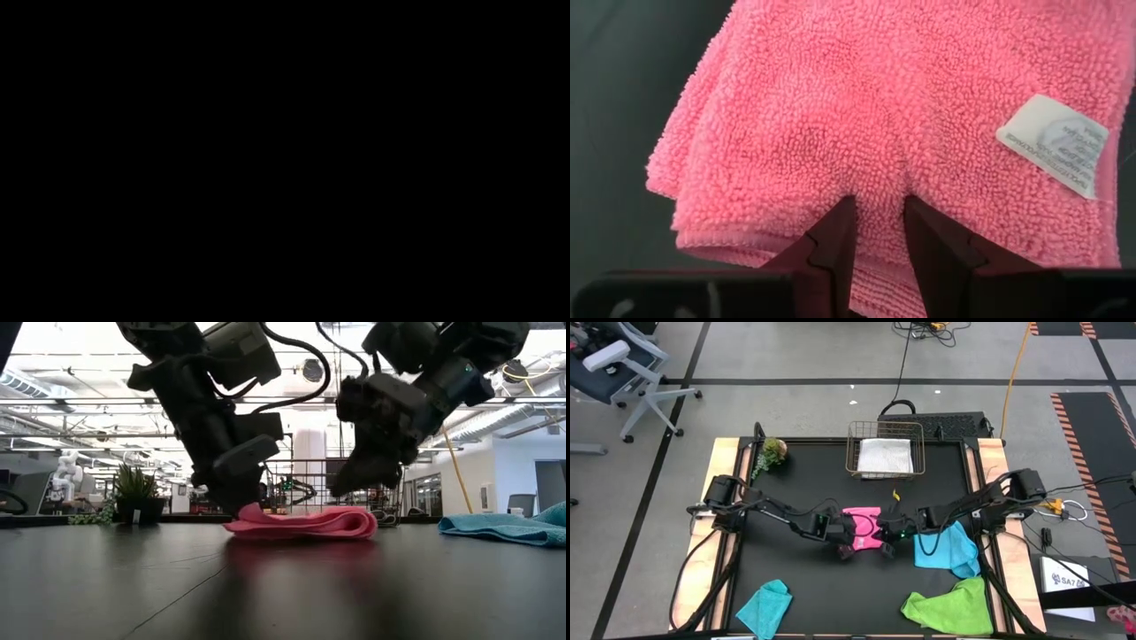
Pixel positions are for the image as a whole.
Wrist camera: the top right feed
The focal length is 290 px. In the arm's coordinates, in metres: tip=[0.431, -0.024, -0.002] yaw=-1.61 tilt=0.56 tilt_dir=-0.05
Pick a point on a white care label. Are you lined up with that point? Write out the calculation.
White care label: pixel (1056, 142)
Going straight down, the gripper lands at: (881, 211)
Offset right in the picture ≈ 0.064 m
Offset up in the picture ≈ 0.024 m
Picture right, in the arm's axes = (cos(yaw), sin(yaw)) = (cos(-1.61), sin(-1.61)) = (-0.039, -0.999)
Picture up, in the arm's axes = (-sin(yaw), cos(yaw)) = (0.999, -0.039)
Move = offset right × picture right + offset up × picture up = 0.064 × (-0.039, -0.999) + 0.024 × (0.999, -0.039) = (0.021, -0.065) m
New position = tip + move = (0.431, -0.024) + (0.021, -0.065) = (0.452, -0.089) m
Length of the move = √(0.021² + (-0.065)²) = 0.068 m
Lined up (within 0.02 m)? 0.068 ≥ 0.02, so no
